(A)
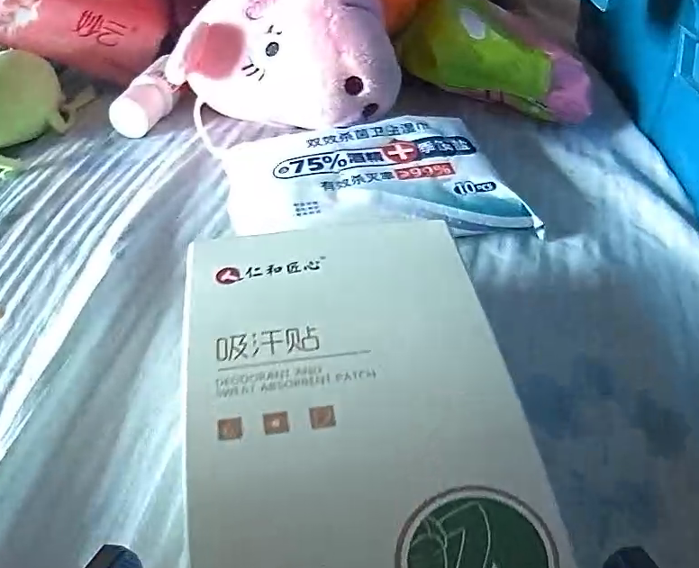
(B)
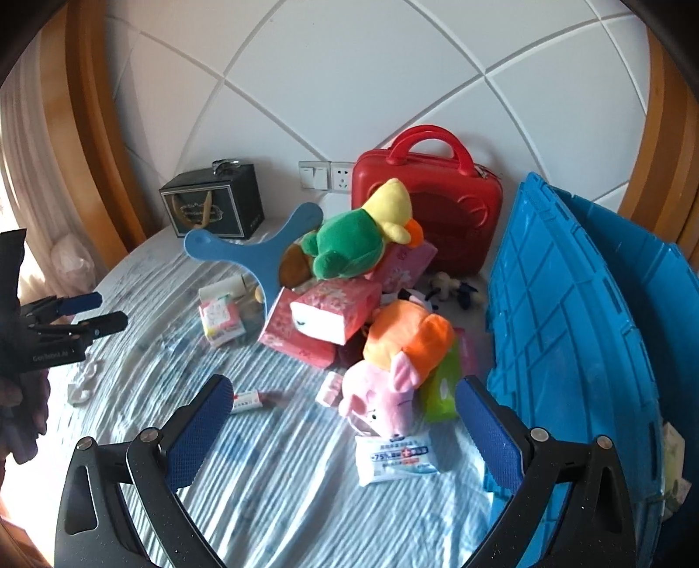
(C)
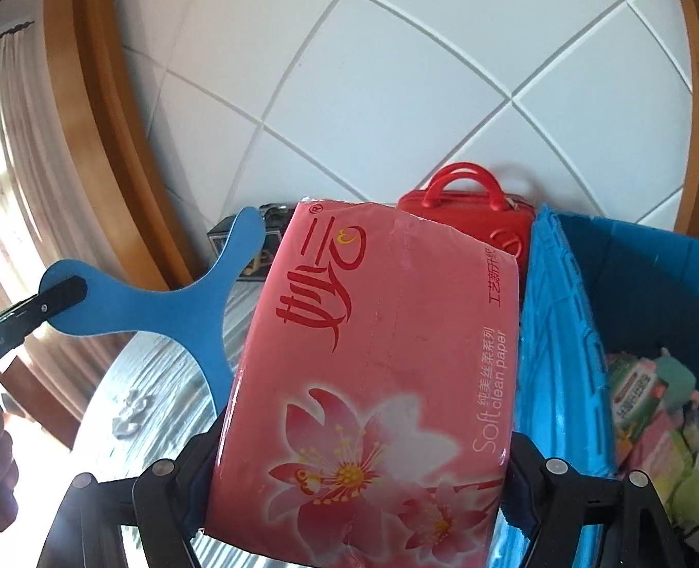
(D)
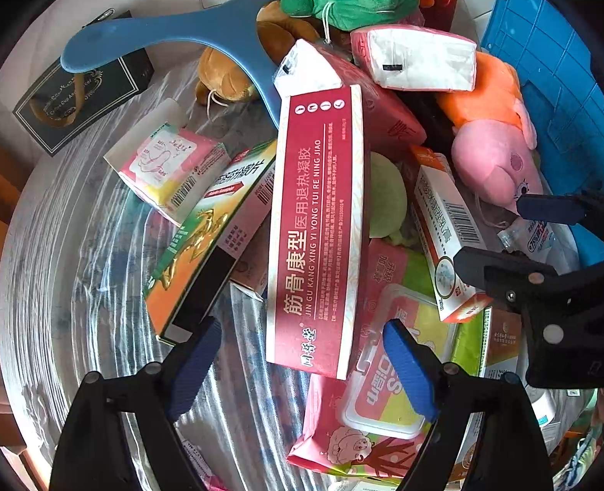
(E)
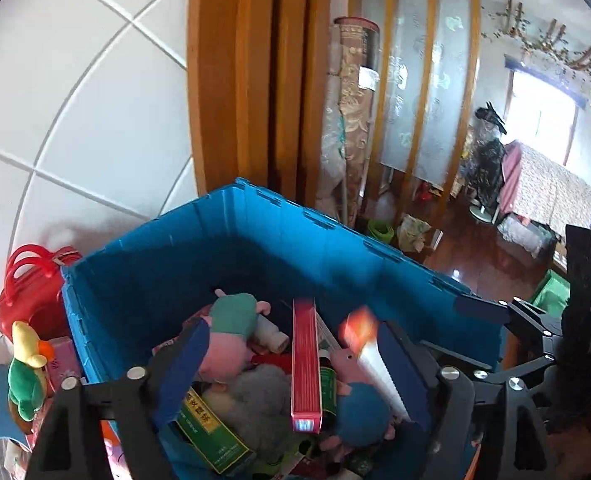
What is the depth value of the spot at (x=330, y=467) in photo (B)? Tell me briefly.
It's roughly 312 mm from the lens.
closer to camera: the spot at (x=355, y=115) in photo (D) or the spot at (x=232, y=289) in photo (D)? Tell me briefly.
The spot at (x=355, y=115) in photo (D) is nearer the lens.
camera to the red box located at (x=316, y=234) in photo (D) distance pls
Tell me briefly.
Close to 103 mm.
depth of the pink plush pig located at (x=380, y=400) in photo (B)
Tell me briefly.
It's 322 mm away.
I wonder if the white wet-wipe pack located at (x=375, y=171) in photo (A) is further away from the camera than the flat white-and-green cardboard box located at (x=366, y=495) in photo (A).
Yes
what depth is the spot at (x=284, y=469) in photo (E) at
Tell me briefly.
Around 292 mm.
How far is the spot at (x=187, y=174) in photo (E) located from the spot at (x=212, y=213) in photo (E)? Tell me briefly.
Approximately 223 mm.
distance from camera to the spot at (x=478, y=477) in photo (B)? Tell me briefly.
Looks like 311 mm.
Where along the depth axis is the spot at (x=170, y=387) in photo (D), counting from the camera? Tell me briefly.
Depth: 61 mm.
